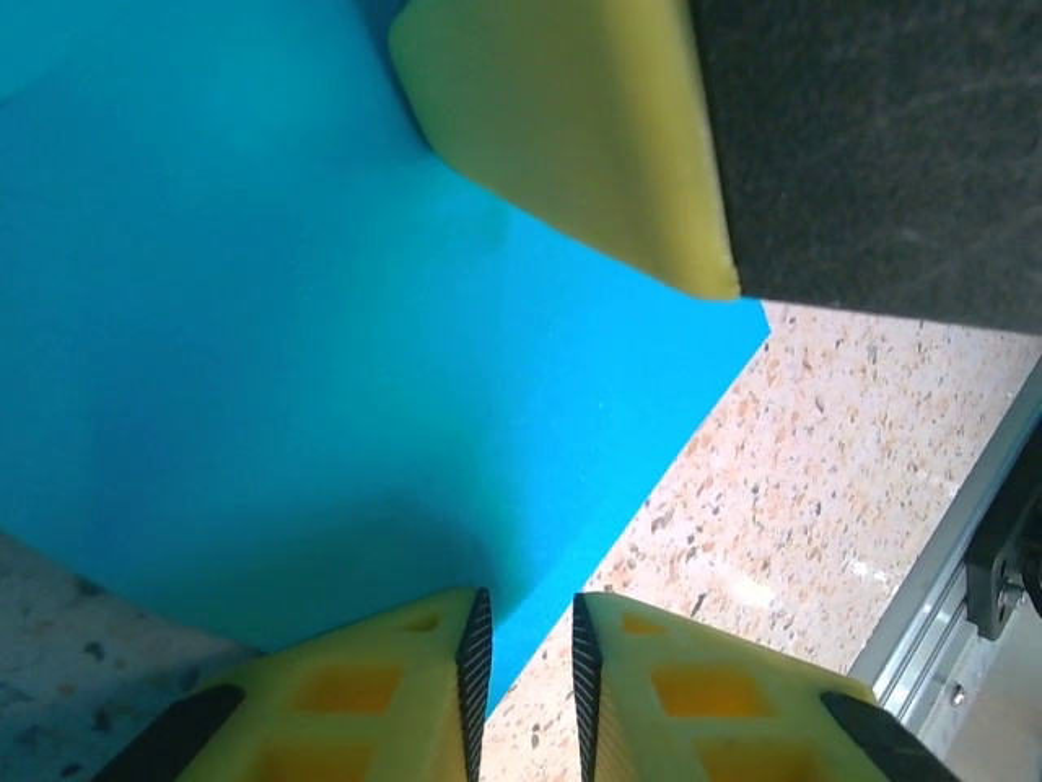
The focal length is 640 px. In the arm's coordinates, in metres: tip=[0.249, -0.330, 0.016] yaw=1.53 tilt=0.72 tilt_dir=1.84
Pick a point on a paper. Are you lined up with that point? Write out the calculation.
Paper: at (326, 326)
Going straight down, the gripper lands at: (504, 604)
Gap right in the picture ≈ -0.025 m
Gap up in the picture ≈ 0.046 m
Picture right, in the arm's axes = (cos(yaw), sin(yaw)) = (cos(1.53), sin(1.53)) = (0.041, 0.999)
Picture up, in the arm's axes = (-sin(yaw), cos(yaw)) = (-0.999, 0.041)
Move = gap right × picture right + gap up × picture up = -0.025 × (0.041, 0.999) + 0.046 × (-0.999, 0.041) = (-0.047, -0.023) m
New position = tip + move = (0.249, -0.330) + (-0.047, -0.023) = (0.202, -0.353) m
Distance to move = √((-0.047)² + (-0.023)²) = 0.052 m
Lined up (within 0.02 m)? 0.052 ≥ 0.02, so no
